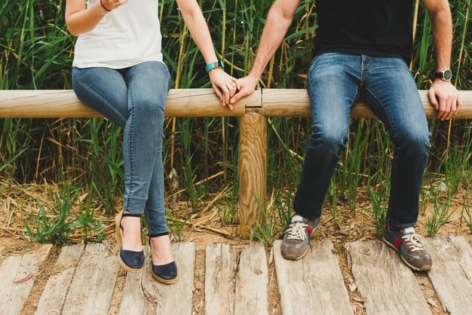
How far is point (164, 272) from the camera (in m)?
2.129
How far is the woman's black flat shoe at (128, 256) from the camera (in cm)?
204.3
